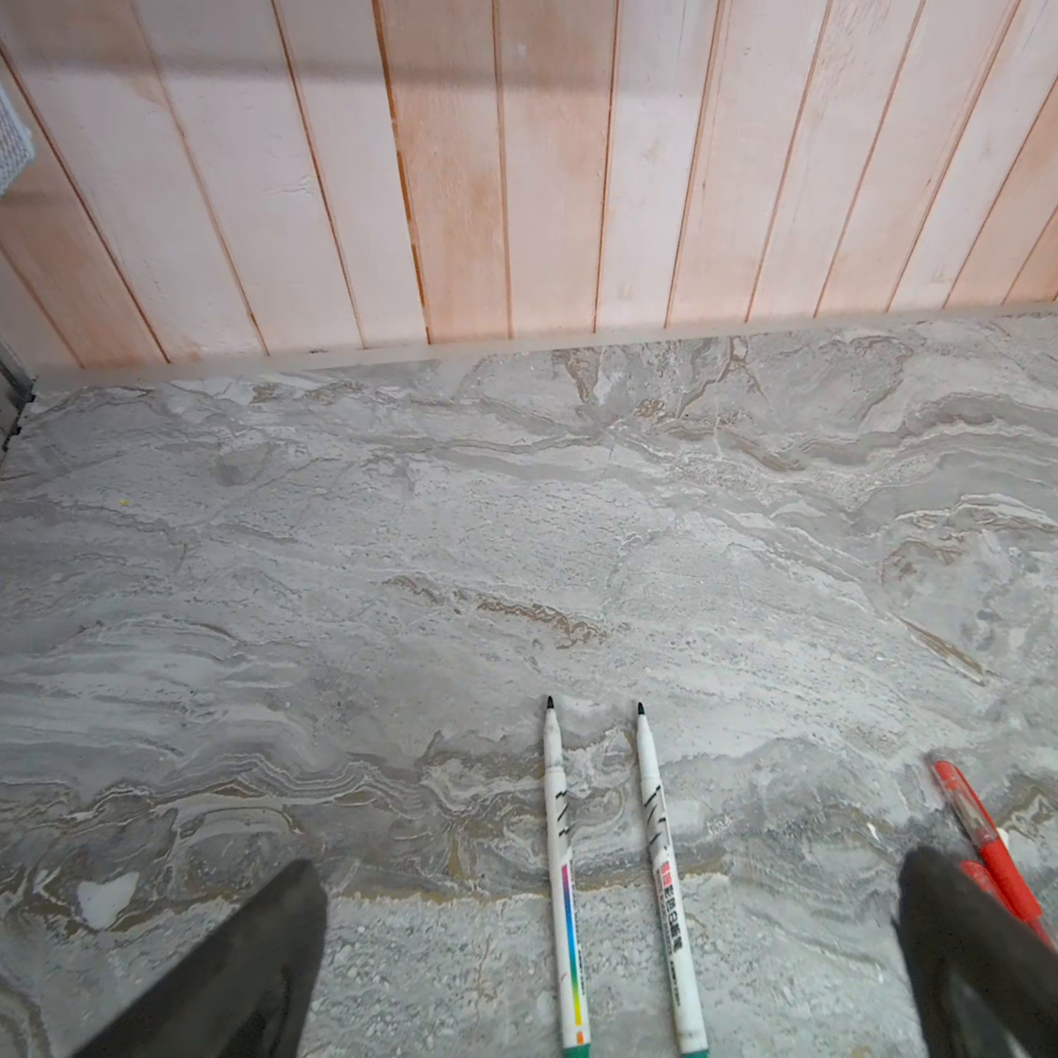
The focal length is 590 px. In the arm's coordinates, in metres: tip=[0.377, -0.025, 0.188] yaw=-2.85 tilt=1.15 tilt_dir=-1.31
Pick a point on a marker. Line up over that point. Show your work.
Marker: pixel (677, 942)
Where the gripper would land: (581, 979)
Error right in the image ~ 0.038 m
Error up in the image ~ 0.012 m
Image right, in the arm's axes = (cos(yaw), sin(yaw)) = (cos(-2.85), sin(-2.85)) = (-0.958, -0.287)
Image up, in the arm's axes = (-sin(yaw), cos(yaw)) = (0.287, -0.958)
Move = error right * image right + error up * image up = 0.038 * (-0.958, -0.287) + 0.012 * (0.287, -0.958) = (-0.033, -0.022) m
Target = tip + move = (0.377, -0.025) + (-0.033, -0.022) = (0.344, -0.047) m
Distance to move = sqrt((-0.033)**2 + (-0.022)**2) = 0.040 m
Lined up before the move (within 0.02 m)? 0.040 >= 0.02, so no
